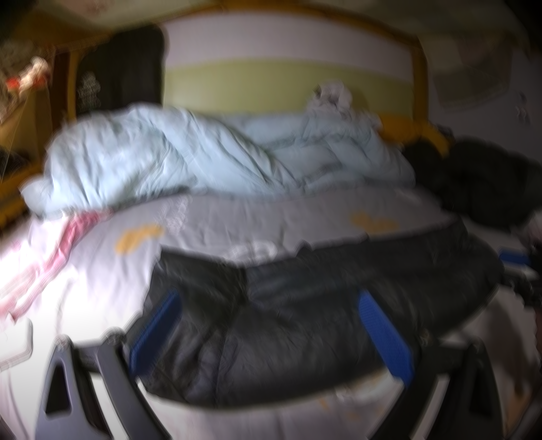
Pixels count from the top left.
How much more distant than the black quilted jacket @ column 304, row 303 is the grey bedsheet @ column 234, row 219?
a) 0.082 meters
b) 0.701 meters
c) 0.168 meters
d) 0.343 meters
d
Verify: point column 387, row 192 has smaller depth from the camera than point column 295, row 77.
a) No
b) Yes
b
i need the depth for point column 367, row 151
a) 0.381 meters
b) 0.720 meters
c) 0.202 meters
b
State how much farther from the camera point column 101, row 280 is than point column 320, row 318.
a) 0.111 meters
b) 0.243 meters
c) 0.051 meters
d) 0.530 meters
a
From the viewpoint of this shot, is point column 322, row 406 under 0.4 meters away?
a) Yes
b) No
a
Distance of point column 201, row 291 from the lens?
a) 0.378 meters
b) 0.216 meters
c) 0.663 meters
b
